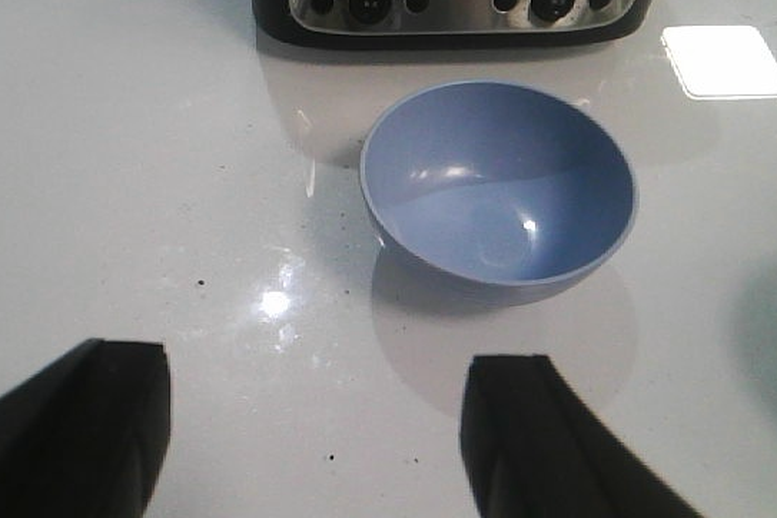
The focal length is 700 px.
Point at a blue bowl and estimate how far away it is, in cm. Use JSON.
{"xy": [495, 188], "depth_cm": 40.7}
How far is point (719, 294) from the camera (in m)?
0.37
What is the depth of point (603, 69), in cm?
47.7
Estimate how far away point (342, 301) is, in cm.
36.8
